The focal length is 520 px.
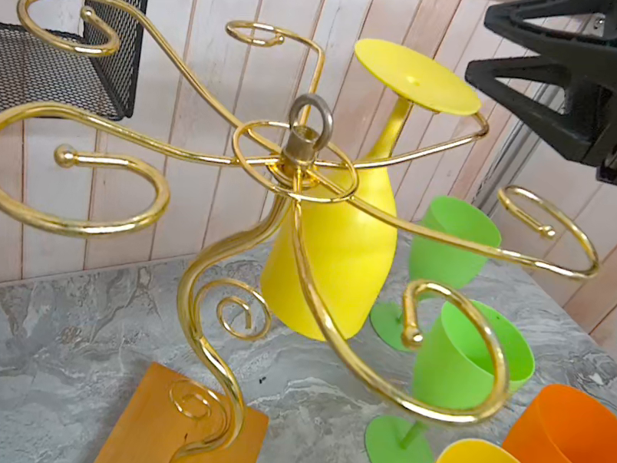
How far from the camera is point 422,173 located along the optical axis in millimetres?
805

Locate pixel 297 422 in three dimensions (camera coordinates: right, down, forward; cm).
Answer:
(-1.2, 17.2, 49.8)

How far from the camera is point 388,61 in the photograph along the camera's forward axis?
28.1 centimetres

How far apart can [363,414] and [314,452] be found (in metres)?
0.073

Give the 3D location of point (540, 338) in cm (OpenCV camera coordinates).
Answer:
(31.9, 13.9, 73.1)

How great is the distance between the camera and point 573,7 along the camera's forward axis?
0.841ft

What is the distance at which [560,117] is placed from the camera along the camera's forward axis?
0.282m

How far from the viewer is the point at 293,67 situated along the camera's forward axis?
558 mm

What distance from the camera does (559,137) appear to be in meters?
0.281

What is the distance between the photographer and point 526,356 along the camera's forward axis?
0.432 m

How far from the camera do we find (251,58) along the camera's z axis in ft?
1.709

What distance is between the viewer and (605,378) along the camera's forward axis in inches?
28.34

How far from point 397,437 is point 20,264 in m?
0.414

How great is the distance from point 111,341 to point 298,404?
7.48 inches

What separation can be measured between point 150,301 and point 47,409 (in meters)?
0.145

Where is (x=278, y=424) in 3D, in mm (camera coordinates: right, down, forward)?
(-29, 171, 490)
